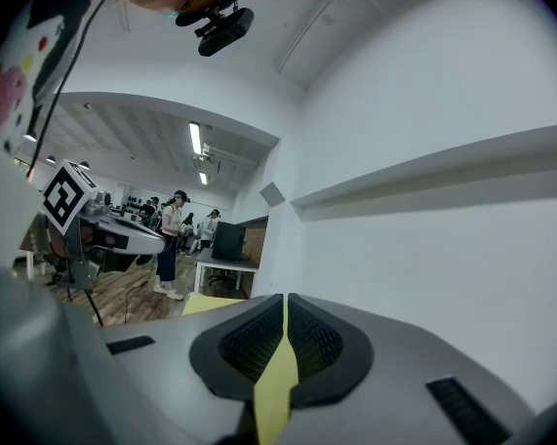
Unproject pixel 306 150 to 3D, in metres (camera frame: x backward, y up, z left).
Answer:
(-1.218, 0.637, -0.245)

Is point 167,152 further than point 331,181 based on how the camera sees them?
Yes

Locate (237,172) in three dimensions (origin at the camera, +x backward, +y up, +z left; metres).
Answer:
(-4.645, 1.647, 1.350)

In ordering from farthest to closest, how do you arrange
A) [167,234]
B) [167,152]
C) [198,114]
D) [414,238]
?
[167,152] → [167,234] → [198,114] → [414,238]

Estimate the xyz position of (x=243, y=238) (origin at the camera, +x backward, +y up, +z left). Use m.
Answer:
(-2.059, -0.227, 0.499)

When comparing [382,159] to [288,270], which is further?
[288,270]

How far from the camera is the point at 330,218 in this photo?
1014 mm

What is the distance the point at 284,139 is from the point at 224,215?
545.8 centimetres

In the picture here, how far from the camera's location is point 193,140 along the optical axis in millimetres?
2794

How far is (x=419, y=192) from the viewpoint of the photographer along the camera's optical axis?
1.584 ft

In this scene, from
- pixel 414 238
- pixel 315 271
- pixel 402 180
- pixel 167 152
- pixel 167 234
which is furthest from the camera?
pixel 167 152

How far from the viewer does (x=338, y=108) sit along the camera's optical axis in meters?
0.886

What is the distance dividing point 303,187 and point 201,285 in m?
2.804

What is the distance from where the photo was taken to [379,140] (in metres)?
0.555

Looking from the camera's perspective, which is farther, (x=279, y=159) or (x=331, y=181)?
(x=279, y=159)

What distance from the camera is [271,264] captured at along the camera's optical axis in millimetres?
1285

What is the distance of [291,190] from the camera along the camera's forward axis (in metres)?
1.321

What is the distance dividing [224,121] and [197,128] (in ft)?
5.788

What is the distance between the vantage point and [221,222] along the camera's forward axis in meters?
1.931

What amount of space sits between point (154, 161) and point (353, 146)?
7708mm

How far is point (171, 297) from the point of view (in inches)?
72.95

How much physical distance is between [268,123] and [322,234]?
4.027 ft

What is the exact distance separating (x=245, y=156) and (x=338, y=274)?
3.703 m
